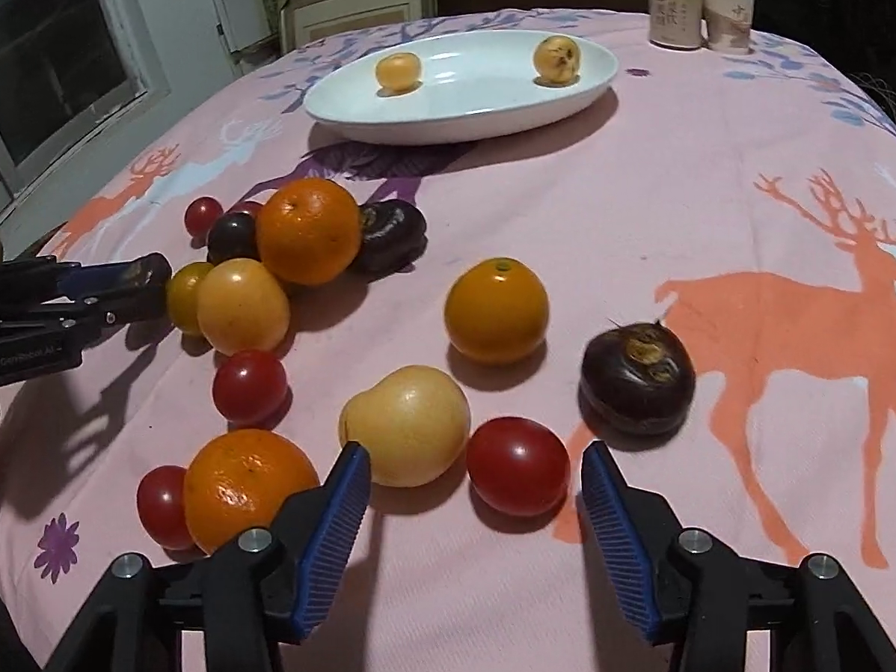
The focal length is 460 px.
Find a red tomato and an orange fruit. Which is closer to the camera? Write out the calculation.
Red tomato: pixel (517, 465), depth ≈ 12.1 cm
Orange fruit: pixel (496, 312), depth ≈ 15.1 cm
Depths: 12.1 < 15.1
Closer: red tomato
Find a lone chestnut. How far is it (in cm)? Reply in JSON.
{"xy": [636, 379], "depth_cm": 13.7}
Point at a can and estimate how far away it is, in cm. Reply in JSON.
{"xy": [675, 13], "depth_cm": 39.9}
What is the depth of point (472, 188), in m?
0.26
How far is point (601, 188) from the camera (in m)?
0.24
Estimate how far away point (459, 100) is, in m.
0.34
